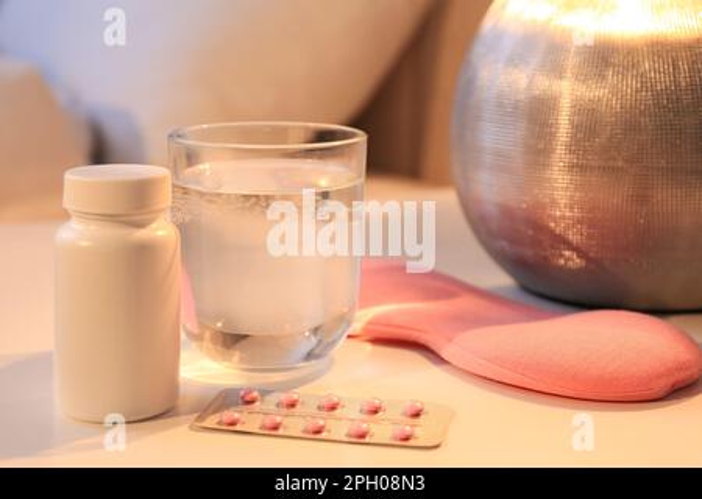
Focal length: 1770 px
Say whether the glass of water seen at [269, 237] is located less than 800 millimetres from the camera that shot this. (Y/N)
Y
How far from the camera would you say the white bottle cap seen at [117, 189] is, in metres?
0.62 metres
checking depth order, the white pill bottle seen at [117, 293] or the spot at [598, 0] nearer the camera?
the white pill bottle seen at [117, 293]
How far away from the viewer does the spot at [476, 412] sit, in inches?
26 inches
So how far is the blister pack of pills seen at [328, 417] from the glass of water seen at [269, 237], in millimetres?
73 millimetres
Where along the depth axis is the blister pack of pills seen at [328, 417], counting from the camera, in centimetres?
65 centimetres
